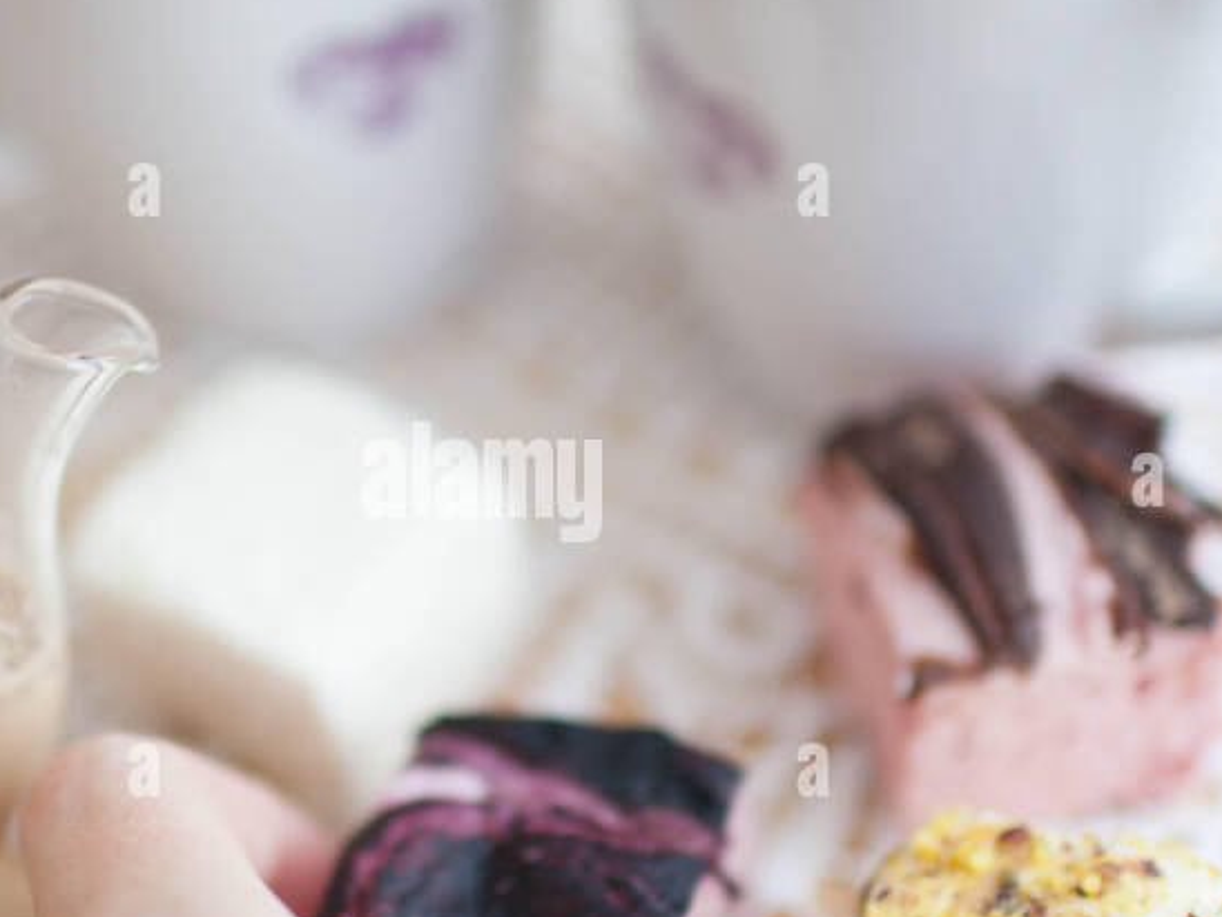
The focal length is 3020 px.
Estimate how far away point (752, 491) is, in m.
0.338
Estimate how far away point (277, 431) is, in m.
0.316
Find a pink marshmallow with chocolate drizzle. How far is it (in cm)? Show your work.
Position in the image: (1020, 601)
Opposite edges: (897, 404), (1147, 797)
Span in pixels = √((1147 − 897)² + (797 − 404)²) = 466 px
Actual span ≈ 4.6 cm
Distance = focal length × actual span / span in pixels = 3020 × 4.6 / 466 = 29.8 cm
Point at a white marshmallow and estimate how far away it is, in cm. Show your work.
Position in the image: (291, 587)
Opposite edges: (117, 476), (478, 703)
Span in pixels = √((478 − 117)² + (703 − 476)²) = 426 px
Actual span ≈ 4.3 cm
Distance = focal length × actual span / span in pixels = 3020 × 4.3 / 426 = 30.5 cm
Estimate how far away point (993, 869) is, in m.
0.275
